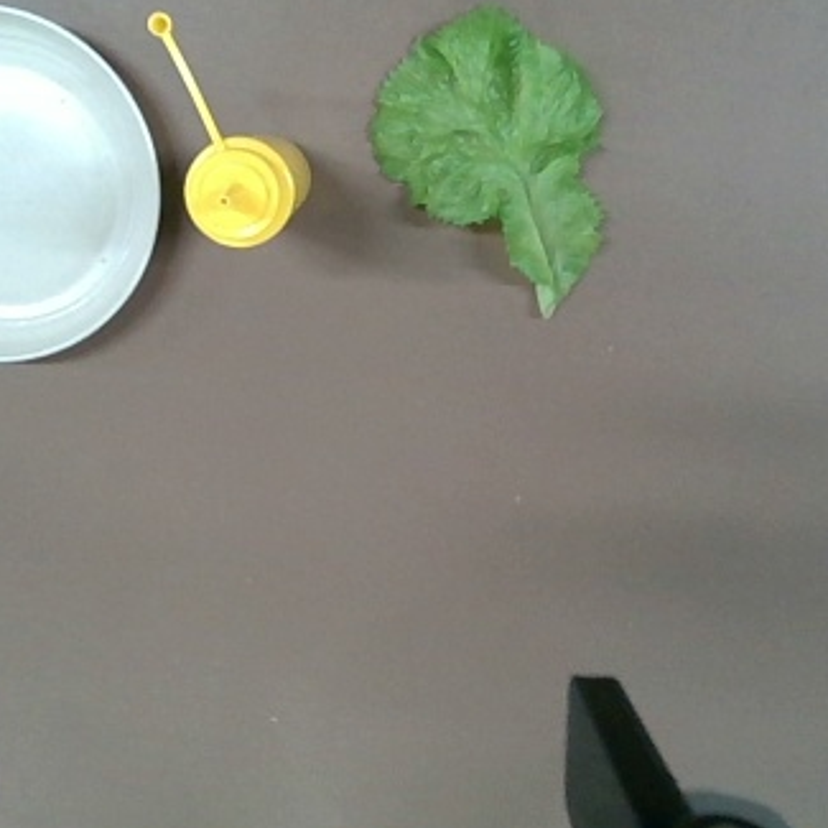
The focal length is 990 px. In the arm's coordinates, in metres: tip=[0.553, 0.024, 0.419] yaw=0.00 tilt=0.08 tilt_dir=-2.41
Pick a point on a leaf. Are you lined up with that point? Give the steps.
Leaf: at (485, 126)
Where the gripper would land: (367, 323)
Offset right in the image ≈ 0.065 m
Offset up in the image ≈ 0.112 m
Image right, in the arm's axes = (cos(yaw), sin(yaw)) = (cos(0.00), sin(0.00)) = (1.000, 0.000)
Image up, in the arm's axes = (-sin(yaw), cos(yaw)) = (0.000, 1.000)
Move = offset right × image right + offset up × image up = 0.065 × (1.000, 0.000) + 0.112 × (0.000, 1.000) = (0.065, 0.112) m
New position = tip + move = (0.553, 0.024) + (0.065, 0.112) = (0.618, 0.136) m
Distance to move = √(0.065² + 0.112²) = 0.129 m
Lined up (within 0.02 m)? 0.129 ≥ 0.02, so no
